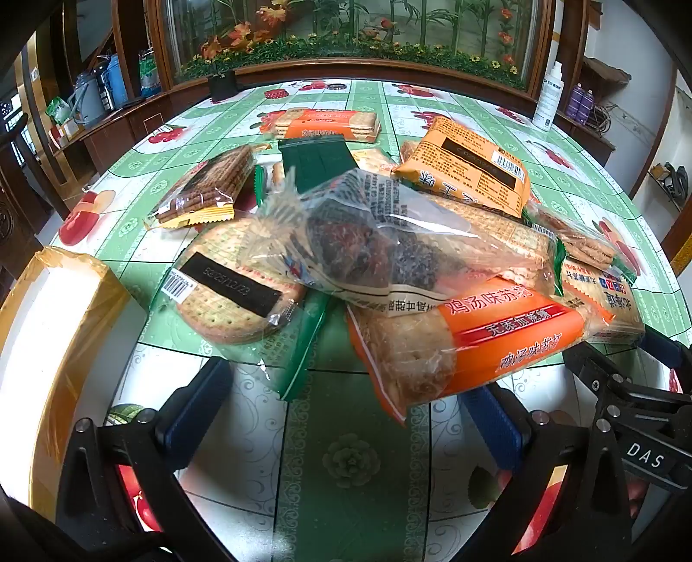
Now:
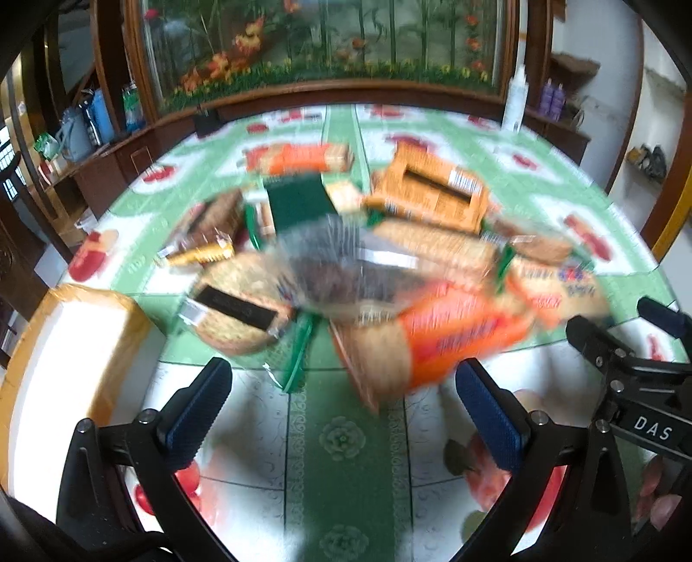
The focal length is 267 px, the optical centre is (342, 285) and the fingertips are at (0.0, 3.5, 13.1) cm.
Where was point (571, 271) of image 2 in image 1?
[611, 279]
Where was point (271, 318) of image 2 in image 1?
[273, 301]
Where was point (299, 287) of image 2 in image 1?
[314, 258]
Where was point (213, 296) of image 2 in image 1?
[203, 268]
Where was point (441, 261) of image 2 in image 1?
[492, 245]
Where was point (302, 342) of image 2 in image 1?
[310, 334]
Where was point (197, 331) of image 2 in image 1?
[180, 310]
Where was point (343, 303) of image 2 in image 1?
[370, 284]
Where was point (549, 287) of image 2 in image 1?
[593, 293]
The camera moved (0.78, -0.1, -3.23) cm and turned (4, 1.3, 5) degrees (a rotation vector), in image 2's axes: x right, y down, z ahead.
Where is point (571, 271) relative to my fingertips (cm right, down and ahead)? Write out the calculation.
In image 1: (611, 279)
Lens distortion: too large to triangulate
Estimated depth: about 15.2 cm
Right of the camera: about 17.9 cm
Down from the camera: about -1.1 cm
From the fingertips = (right, down, depth) - fingertips = (17.9, -1.1, 15.2) - (0.0, 3.5, 13.1) = (17.9, -4.6, 2.1) cm
Between the fingers? no
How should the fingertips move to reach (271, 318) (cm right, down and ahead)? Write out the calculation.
In image 1: (273, 301)
Lens distortion: small
Without the rotation = (273, 301) rotated by (-4, -1.3, -5) degrees = (268, 326)
Parallax in y = 326 - 318 = 8 px, too small to triangulate
Estimated depth: about 14.2 cm
Right of the camera = (x - centre x) * depth / focal length = (271 - 342) * 14.2 / 267 = -3.8 cm
Down from the camera = (y - centre y) * depth / focal length = (318 - 285) * 14.2 / 267 = 1.8 cm
From the fingertips = (right, down, depth) - fingertips = (-3.8, 1.8, 14.2) - (0.0, 3.5, 13.1) = (-3.8, -1.7, 1.1) cm
Between the fingers? no
